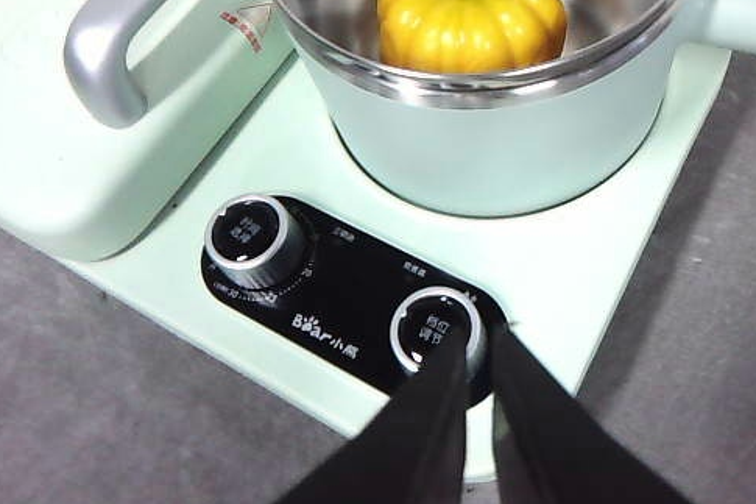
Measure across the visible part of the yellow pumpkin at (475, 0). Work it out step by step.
True span ≈ 7.5 cm
Endpoints: (378, 0), (558, 0)
Span in pixels = 558 - 378 = 180 px
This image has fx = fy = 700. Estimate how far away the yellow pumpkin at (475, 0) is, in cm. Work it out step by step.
Depth = focal length × true span / span in pixels = 700 × 7.5 / 180 = 29.2 cm
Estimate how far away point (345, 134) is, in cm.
28.7
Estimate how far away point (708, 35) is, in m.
0.259
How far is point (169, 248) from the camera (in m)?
0.294
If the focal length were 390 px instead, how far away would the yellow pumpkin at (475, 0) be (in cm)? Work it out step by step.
Depth = focal length × true span / span in pixels = 390 × 7.5 / 180 = 16.2 cm
